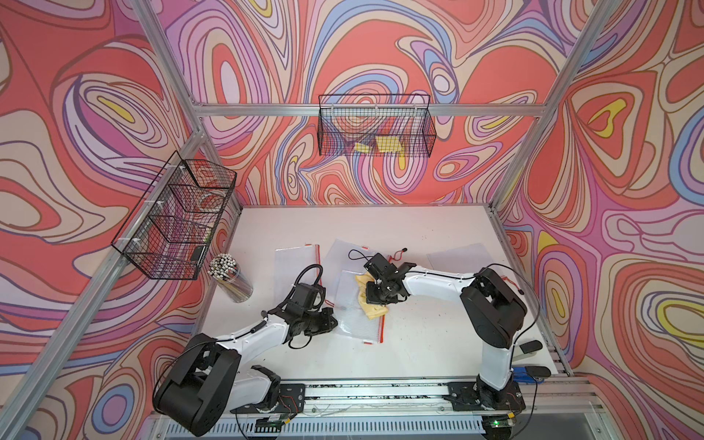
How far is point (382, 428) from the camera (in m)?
0.712
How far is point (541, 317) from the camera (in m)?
0.945
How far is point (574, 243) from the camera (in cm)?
81.3
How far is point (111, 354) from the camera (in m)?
0.622
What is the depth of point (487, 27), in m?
0.762
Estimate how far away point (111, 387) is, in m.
0.615
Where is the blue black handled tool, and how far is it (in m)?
(525, 378), 0.772 m
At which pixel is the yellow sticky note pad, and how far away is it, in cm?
(385, 143), 91.5 cm
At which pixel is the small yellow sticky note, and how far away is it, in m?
(360, 147), 0.839 m
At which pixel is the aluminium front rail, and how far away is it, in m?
(563, 396), 0.767 m
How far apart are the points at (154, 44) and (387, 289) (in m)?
0.931
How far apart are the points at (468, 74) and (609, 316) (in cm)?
79.6
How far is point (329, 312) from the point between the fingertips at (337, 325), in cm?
10.4
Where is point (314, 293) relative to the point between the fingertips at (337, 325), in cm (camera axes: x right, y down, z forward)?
-5.4, -13.4, -13.5
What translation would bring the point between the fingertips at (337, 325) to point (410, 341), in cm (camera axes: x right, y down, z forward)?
23.5, 4.7, -1.3
